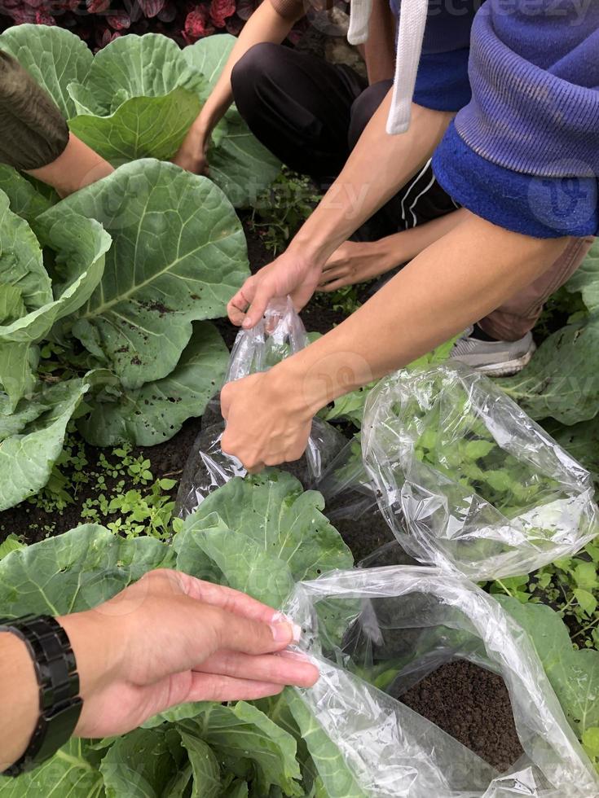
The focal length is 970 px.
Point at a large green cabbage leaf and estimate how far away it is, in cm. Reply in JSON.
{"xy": [156, 265], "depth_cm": 136.1}
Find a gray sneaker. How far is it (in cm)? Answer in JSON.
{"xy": [494, 354], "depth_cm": 142.6}
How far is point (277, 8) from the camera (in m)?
1.39
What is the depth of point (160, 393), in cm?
139.6
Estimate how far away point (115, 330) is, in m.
1.38
